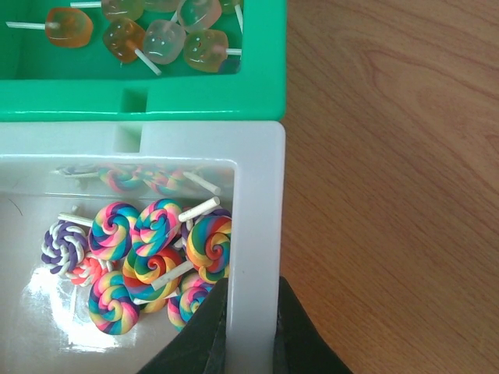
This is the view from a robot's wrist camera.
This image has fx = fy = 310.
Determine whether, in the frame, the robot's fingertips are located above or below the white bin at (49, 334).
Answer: Above.
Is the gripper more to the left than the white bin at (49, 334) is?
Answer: Nope.
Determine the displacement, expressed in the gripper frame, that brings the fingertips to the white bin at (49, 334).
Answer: 9.7 cm to the left, 5.4 cm down, 2.6 cm forward.
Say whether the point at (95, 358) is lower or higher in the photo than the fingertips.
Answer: Lower.
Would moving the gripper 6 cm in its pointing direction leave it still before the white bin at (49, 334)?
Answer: Nope.
